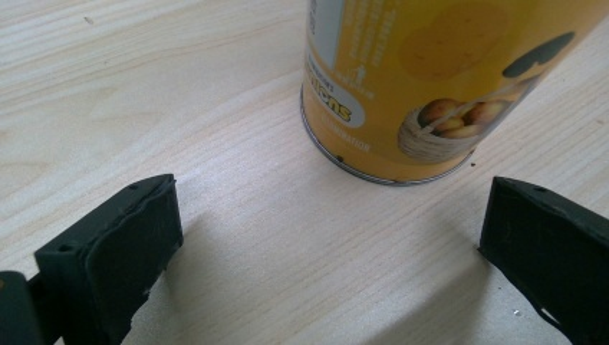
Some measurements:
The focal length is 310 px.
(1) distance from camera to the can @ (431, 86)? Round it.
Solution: approx. 7cm
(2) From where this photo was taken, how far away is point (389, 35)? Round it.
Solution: approx. 6cm
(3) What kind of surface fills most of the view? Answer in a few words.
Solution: Light surface with wood grain
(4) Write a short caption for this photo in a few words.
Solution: Gripper facing a yellow-orange can
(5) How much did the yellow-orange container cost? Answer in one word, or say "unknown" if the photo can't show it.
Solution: Unknown
